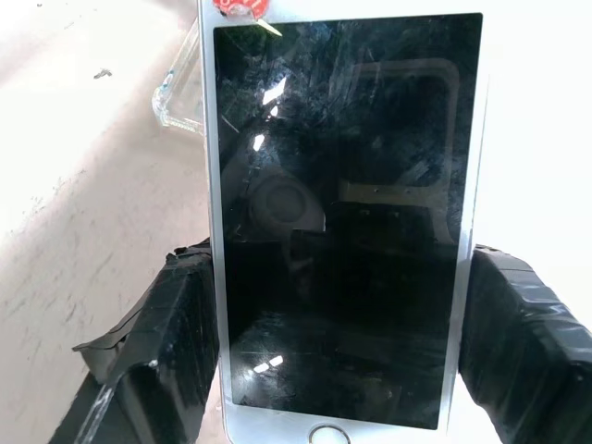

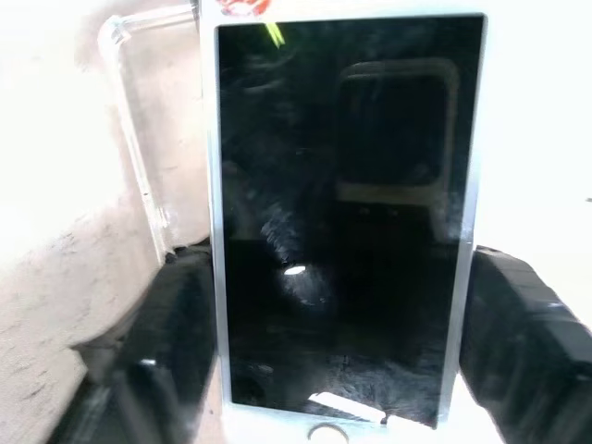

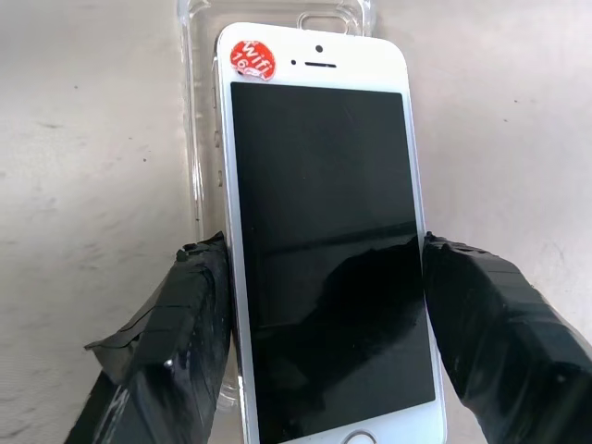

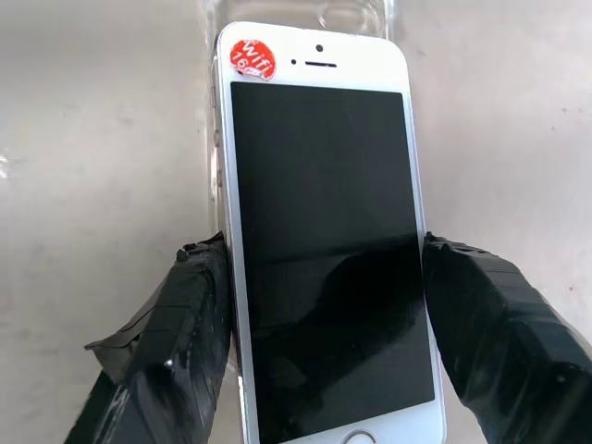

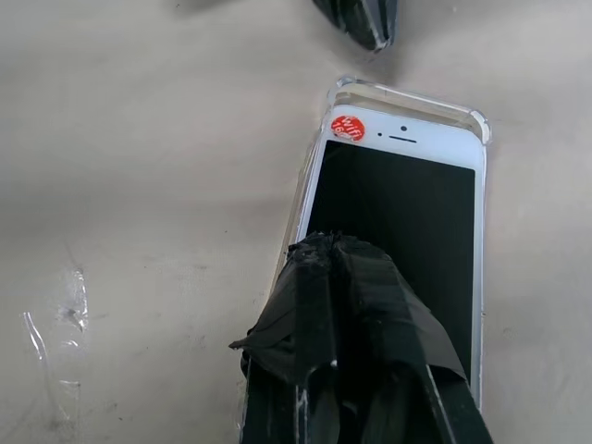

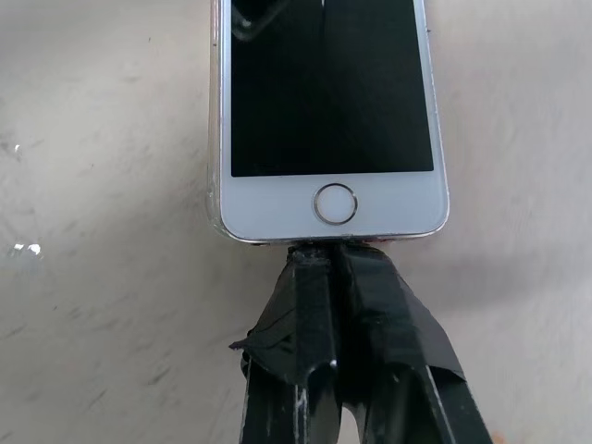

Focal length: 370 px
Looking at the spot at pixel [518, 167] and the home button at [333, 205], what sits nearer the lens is the home button at [333, 205].
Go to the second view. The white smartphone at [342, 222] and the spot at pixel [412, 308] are 2cm apart.
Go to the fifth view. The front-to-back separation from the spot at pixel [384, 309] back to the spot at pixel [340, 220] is 5cm.
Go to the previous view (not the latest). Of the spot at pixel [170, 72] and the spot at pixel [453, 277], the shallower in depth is the spot at pixel [453, 277].
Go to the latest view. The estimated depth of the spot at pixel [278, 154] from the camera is 9cm.
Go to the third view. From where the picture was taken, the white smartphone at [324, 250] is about 9cm away.
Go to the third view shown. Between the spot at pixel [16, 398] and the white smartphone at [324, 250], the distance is 8cm.
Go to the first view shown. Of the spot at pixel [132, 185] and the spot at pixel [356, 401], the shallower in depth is the spot at pixel [356, 401].
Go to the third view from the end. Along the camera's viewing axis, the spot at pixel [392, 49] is 11cm out.
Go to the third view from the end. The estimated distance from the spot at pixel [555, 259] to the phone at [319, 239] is 10cm.
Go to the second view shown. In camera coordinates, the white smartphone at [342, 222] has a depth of 7cm.
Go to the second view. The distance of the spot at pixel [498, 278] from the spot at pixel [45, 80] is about 15cm.
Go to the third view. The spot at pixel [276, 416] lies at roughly 8cm from the camera.
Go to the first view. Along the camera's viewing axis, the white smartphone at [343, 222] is 7cm out.
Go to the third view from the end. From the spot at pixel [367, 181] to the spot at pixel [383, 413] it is 6cm.
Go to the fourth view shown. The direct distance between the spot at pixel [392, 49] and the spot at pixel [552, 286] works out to 10cm.
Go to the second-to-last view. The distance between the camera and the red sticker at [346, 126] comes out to 12cm.
